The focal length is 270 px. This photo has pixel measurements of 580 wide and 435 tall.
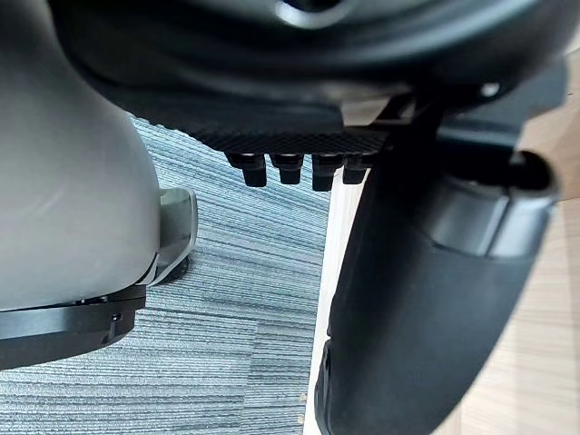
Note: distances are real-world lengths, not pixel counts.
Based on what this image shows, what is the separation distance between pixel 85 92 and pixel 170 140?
1.445ft

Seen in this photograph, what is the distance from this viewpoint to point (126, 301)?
0.13m

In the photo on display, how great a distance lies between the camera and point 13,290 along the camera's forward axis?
0.230 ft

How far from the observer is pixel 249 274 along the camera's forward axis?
48.4cm

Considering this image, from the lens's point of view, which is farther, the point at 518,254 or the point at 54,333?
the point at 54,333

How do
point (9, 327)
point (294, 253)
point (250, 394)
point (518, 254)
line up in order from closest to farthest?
point (518, 254) → point (9, 327) → point (250, 394) → point (294, 253)

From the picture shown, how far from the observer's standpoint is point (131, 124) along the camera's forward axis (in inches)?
3.96

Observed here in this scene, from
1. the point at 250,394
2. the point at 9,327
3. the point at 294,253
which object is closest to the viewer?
the point at 9,327

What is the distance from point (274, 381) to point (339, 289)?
1.579 ft

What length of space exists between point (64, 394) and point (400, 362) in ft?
1.54

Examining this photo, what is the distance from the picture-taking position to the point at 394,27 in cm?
3.8

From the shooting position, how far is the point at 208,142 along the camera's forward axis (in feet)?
0.24

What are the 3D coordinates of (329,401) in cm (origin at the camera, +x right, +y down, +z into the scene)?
(1.0, 4.5, 6.5)

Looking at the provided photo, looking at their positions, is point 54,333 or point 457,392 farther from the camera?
point 54,333

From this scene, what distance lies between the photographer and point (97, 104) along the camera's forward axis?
0.08 metres

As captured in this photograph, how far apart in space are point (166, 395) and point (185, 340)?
7.7 cm

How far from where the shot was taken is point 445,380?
0.166 feet

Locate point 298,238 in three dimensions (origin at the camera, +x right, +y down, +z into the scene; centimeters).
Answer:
(1.7, 4.2, 54.5)

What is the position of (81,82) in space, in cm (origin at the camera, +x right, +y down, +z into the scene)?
(-5.1, -3.3, 7.0)

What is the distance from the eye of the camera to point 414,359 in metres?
0.05

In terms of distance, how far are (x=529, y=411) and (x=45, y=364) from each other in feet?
2.53

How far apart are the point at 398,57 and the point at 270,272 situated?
0.48 metres

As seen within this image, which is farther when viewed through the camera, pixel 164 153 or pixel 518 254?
pixel 164 153
